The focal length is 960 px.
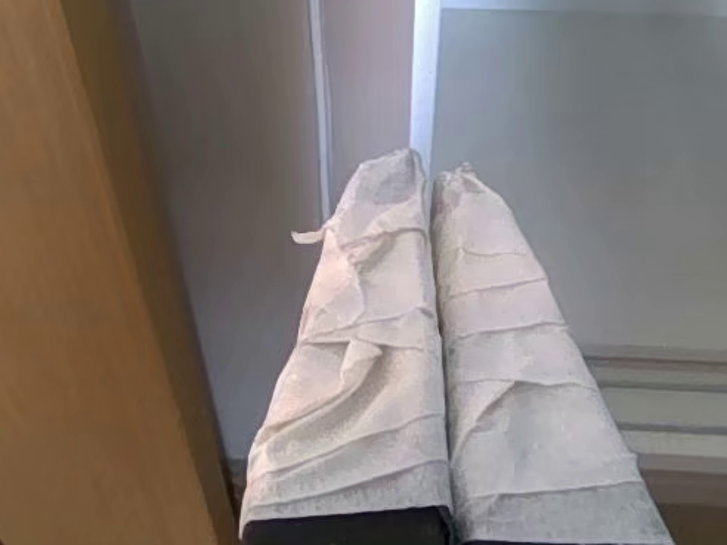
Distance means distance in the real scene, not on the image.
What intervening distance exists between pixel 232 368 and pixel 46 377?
26.6 centimetres

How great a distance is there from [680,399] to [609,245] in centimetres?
16.7

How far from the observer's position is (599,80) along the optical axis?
1.036m

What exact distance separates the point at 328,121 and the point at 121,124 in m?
0.149

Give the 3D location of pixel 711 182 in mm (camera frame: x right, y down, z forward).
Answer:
(355, -93, 988)

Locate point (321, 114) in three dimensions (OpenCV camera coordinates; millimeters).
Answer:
(-21, -77, 463)

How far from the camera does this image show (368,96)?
454mm

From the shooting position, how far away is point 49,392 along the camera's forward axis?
0.430 meters

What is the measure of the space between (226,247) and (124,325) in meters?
0.180

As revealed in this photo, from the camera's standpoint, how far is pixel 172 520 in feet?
1.776

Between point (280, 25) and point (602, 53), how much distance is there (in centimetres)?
71.8

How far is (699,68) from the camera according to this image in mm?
1065

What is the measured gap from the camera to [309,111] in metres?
0.465

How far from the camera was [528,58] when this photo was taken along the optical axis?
3.431 ft

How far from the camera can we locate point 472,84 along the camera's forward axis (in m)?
1.024

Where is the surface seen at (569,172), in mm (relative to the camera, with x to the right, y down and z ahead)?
(211, -104, 989)

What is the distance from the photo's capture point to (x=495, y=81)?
3.372 ft
